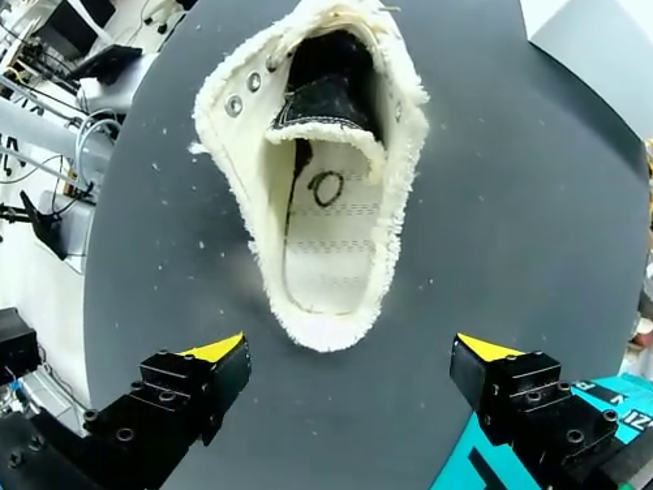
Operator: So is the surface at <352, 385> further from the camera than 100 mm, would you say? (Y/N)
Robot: Y
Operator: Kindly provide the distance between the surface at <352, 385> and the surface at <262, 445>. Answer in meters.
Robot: 0.104 m
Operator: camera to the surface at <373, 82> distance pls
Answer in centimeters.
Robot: 13.0 cm
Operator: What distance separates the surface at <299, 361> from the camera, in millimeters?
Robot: 191 mm
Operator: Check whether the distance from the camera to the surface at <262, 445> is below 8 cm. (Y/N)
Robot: N
